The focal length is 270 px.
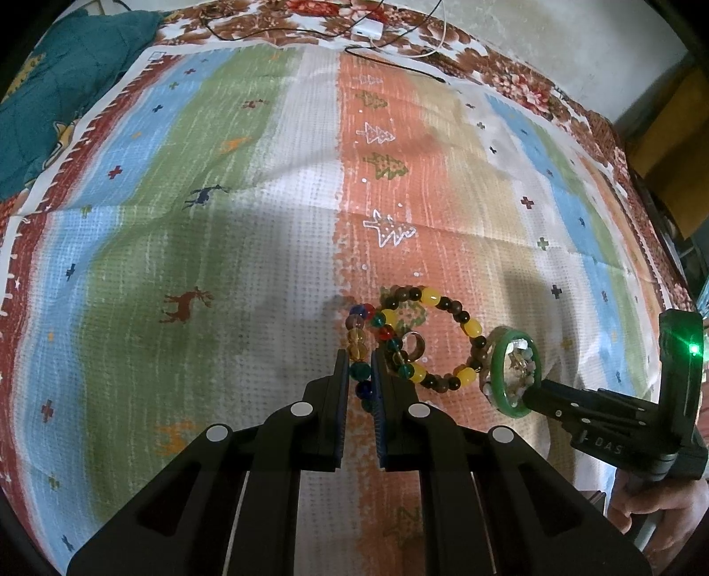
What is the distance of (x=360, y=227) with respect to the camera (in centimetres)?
20.1

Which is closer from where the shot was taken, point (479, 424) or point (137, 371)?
point (137, 371)

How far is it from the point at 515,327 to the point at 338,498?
18.9 cm

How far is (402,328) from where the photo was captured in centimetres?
17.9

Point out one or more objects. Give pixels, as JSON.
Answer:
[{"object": "multicoloured bead bracelet", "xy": [361, 350]}]

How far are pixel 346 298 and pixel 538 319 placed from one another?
183 millimetres

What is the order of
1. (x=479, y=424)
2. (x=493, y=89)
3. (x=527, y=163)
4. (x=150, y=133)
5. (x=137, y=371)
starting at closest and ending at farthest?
(x=137, y=371) < (x=479, y=424) < (x=150, y=133) < (x=527, y=163) < (x=493, y=89)

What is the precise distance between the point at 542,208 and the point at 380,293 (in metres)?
0.27

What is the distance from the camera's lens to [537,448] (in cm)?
16.6

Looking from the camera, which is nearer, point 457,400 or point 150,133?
point 457,400

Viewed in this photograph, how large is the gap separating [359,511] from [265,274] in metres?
0.16

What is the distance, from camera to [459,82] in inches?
16.25

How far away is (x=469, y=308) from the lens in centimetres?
20.0

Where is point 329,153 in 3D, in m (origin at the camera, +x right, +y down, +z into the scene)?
(-0.027, -0.126, 0.222)

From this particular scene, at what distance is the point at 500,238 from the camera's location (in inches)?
9.51

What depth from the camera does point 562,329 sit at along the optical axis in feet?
0.72

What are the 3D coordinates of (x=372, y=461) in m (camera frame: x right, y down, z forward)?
(0.008, 0.099, 0.138)

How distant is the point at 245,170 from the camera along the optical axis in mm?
191
